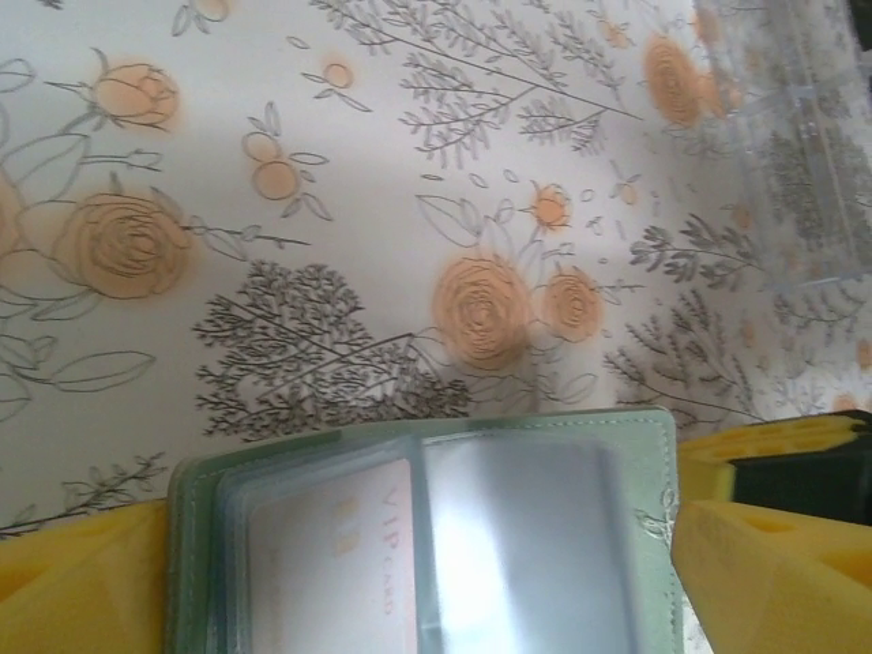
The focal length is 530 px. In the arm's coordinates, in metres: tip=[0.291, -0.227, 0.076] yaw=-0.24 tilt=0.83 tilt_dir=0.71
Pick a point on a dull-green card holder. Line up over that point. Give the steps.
Dull-green card holder: pixel (188, 634)
Where the gripper would land: (327, 492)
Error right in the image ≈ -0.038 m
Error up in the image ≈ -0.018 m
Image right, in the arm's axes = (cos(yaw), sin(yaw)) = (cos(-0.24), sin(-0.24)) = (0.971, -0.238)
Image up, in the arm's axes = (-sin(yaw), cos(yaw)) = (0.238, 0.971)
Move = error right × image right + error up × image up = -0.038 × (0.971, -0.238) + (-0.018) × (0.238, 0.971) = (-0.041, -0.008) m
New position = tip + move = (0.291, -0.227) + (-0.041, -0.008) = (0.250, -0.235) m
Length of the move = √((-0.041)² + (-0.008)²) = 0.042 m
Lined up before moving (within 0.02 m)? 0.042 ≥ 0.02, so no
